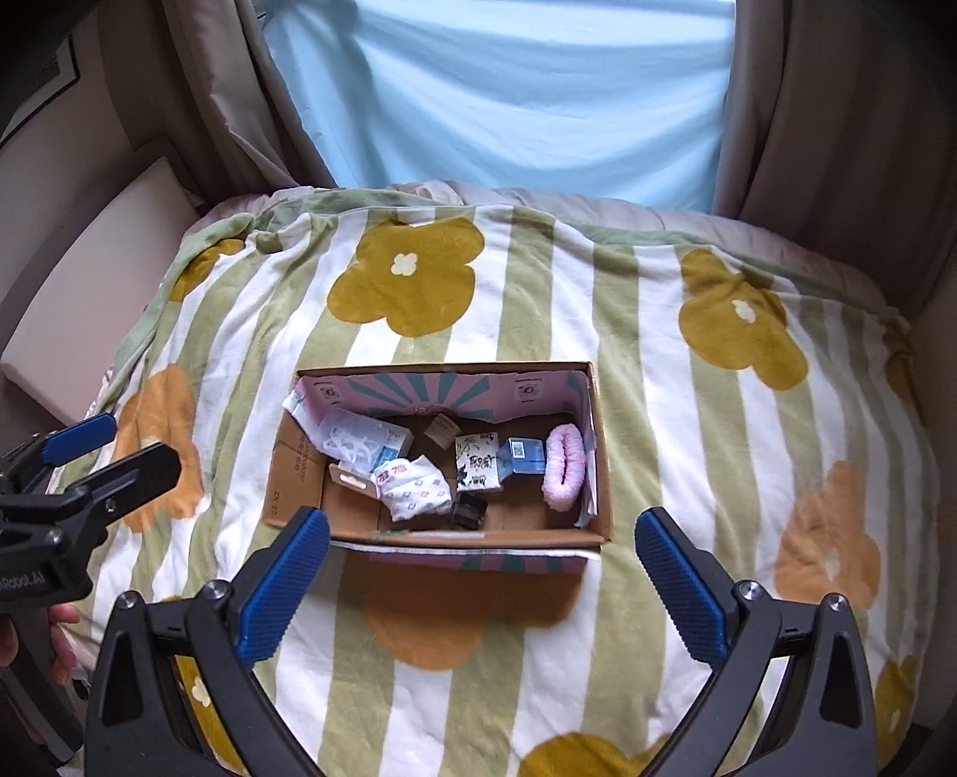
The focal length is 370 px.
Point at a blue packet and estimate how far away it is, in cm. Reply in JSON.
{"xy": [526, 457], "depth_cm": 35.7}
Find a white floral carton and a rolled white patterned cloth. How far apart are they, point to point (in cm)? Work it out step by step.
White floral carton: pixel (478, 463), depth ≈ 38.6 cm
Rolled white patterned cloth: pixel (415, 487), depth ≈ 35.5 cm
Gap across the image ≈ 6.6 cm
Depth gap = 38.6 - 35.5 = 3.1 cm
Straight-line distance = √(gap across the image² + depth gap²) = √(6.6² + 3.1²) = 7.3 cm
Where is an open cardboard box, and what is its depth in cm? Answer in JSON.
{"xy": [353, 508], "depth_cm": 39.7}
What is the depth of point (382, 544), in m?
0.28
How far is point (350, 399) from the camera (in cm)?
41.2
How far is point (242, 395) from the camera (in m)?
0.46
